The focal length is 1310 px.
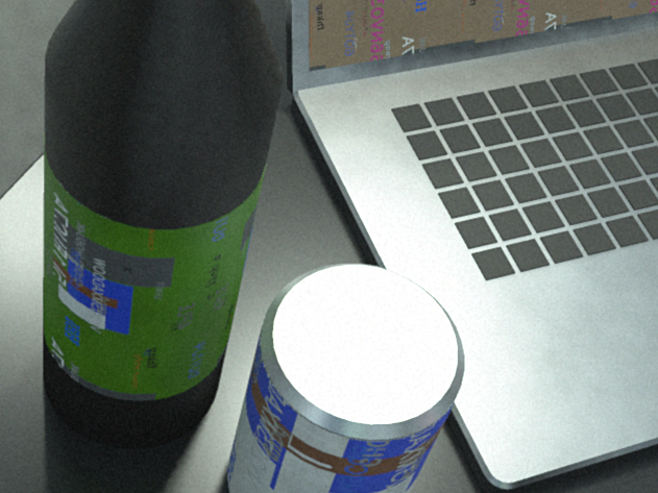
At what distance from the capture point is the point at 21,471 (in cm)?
52.9

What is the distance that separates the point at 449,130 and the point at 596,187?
79 mm

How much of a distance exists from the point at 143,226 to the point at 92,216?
0.058ft

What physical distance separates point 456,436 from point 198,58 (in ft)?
0.824

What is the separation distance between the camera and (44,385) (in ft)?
1.814

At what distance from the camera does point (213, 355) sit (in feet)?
1.689

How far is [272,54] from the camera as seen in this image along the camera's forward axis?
417mm

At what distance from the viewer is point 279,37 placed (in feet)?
2.318

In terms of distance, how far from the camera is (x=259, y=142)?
41.9 cm

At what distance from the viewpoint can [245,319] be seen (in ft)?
1.944

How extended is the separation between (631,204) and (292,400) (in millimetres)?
279

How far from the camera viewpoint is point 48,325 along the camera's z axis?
0.508m

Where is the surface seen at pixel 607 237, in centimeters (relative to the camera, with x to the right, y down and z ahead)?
(13.6, -0.5, 64.3)

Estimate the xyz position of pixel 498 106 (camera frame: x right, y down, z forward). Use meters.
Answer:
(0.089, -0.073, 0.685)

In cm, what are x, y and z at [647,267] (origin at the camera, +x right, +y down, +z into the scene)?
(15.4, 1.0, 63.8)

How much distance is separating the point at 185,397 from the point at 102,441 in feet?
0.145

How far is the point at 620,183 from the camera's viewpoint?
668 mm

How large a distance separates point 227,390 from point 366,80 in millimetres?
197
